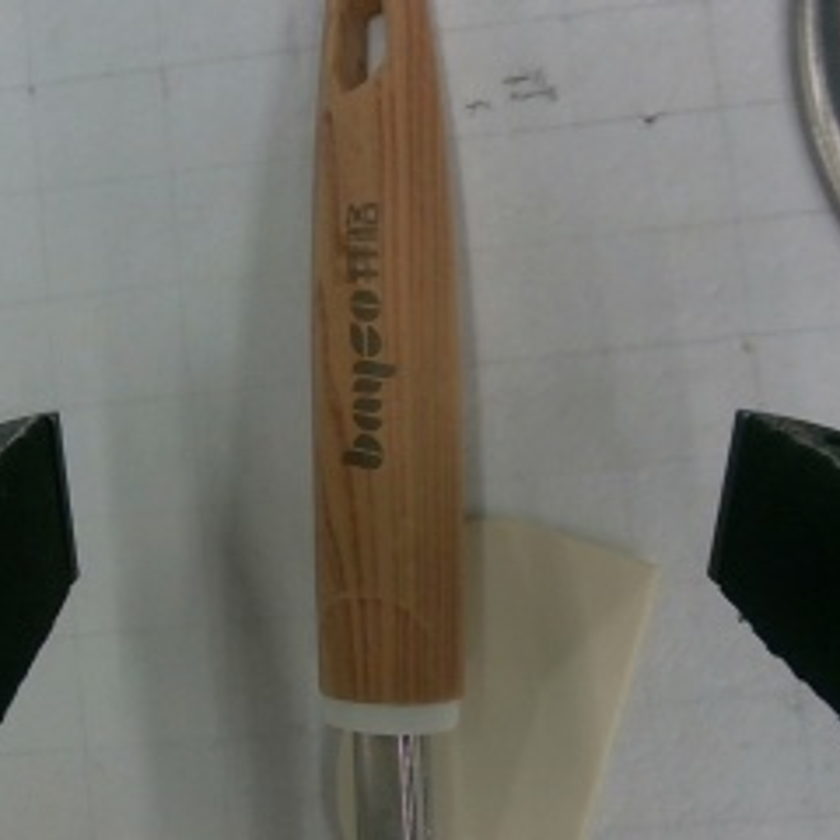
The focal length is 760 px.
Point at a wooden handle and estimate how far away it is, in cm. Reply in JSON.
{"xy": [386, 341], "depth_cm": 10.7}
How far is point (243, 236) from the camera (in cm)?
13.3
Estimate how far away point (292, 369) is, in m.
0.131
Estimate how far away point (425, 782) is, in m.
0.123
